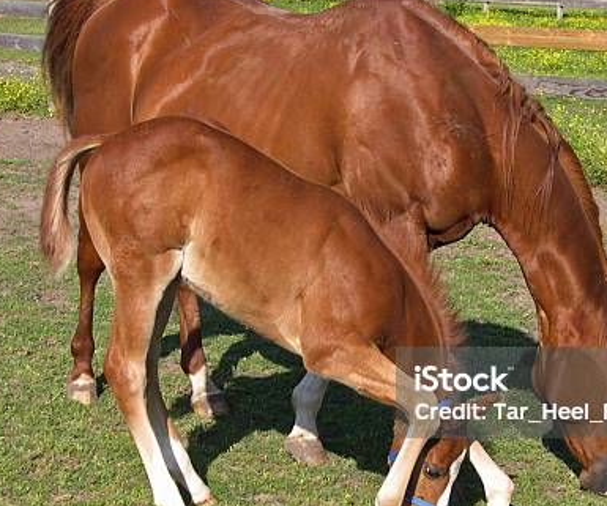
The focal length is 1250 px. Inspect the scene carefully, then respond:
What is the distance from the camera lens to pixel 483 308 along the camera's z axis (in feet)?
23.3

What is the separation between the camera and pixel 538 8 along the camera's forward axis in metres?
25.7

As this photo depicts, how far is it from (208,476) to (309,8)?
75.3 ft

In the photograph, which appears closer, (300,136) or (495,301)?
(300,136)

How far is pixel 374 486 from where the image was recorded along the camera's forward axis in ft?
15.8

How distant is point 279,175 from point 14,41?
12.2 meters

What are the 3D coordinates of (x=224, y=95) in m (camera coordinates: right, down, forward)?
(-0.37, -0.73, 5.83)

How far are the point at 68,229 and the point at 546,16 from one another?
69.1 ft

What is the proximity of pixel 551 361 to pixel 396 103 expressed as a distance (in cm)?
122

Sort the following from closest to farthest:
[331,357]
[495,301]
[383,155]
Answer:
[331,357] < [383,155] < [495,301]

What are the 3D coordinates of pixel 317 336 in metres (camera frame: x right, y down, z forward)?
(0.05, 0.28, 4.16)

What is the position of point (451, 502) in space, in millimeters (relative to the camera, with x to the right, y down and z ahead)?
(558, 938, 4701)

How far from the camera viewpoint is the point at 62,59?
6960mm

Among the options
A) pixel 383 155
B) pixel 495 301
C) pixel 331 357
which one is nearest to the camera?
pixel 331 357

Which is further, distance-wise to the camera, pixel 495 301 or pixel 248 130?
pixel 495 301

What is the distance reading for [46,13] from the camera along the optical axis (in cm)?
800

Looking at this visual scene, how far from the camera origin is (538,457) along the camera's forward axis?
514 centimetres

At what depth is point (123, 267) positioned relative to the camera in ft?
14.1

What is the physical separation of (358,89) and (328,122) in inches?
8.4

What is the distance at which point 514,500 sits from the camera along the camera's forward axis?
15.5 feet

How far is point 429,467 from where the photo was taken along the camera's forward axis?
4225 mm

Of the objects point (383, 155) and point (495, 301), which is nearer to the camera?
point (383, 155)

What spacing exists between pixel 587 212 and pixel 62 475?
2.27 meters
